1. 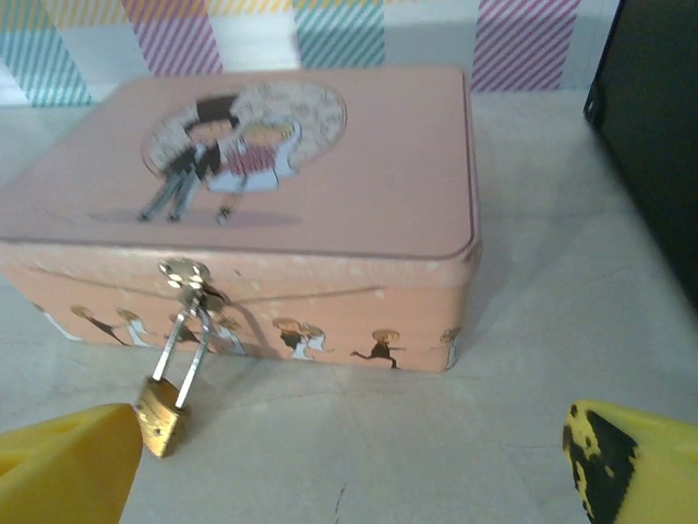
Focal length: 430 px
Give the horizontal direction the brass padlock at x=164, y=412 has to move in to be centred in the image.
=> right
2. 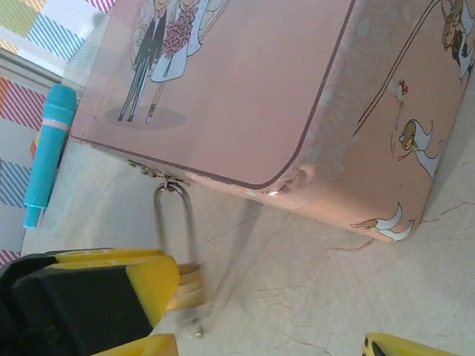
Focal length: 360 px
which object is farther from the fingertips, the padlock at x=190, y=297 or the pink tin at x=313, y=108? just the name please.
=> padlock
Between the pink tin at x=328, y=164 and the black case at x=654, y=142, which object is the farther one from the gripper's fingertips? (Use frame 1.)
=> black case
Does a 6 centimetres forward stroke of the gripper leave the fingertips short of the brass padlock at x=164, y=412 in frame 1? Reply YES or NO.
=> YES
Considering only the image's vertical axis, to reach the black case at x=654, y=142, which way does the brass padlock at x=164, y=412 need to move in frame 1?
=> up
